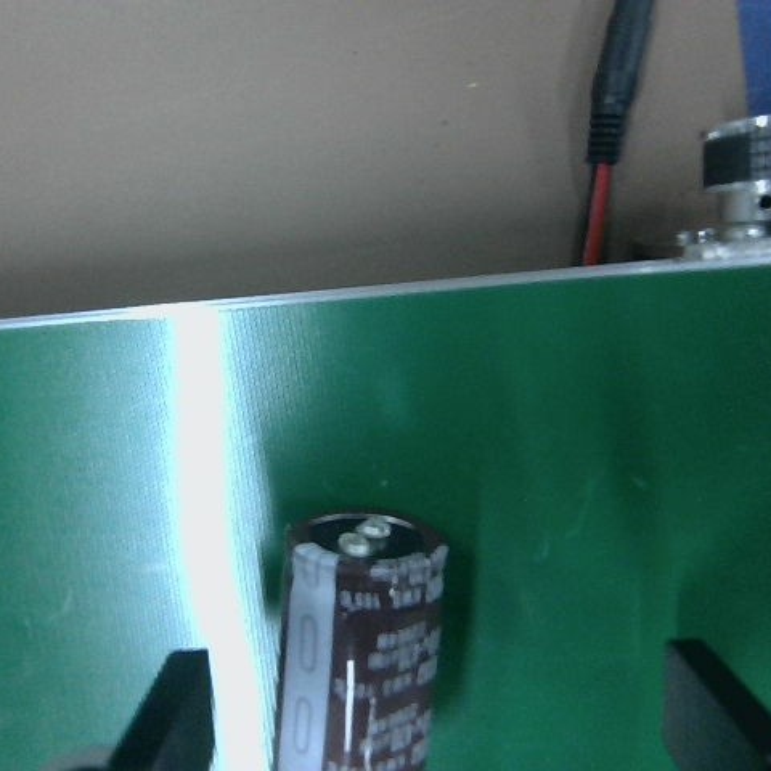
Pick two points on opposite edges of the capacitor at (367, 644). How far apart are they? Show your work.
Real size ≈ 3.2 cm
Edge pixels: (279, 638), (439, 650)
Size in the image = √((439 − 279)² + (650 − 638)²) = 160 px
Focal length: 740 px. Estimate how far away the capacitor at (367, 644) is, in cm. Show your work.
Distance = focal length × real size ÷ size in the image = 740 × 3.2 ÷ 160 = 14.8 cm
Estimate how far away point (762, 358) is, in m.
0.141
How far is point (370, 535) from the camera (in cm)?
14.7
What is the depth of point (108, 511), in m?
0.165
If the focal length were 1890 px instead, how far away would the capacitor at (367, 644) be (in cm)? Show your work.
Distance = focal length × real size ÷ size in the image = 1890 × 3.2 ÷ 160 = 37.8 cm
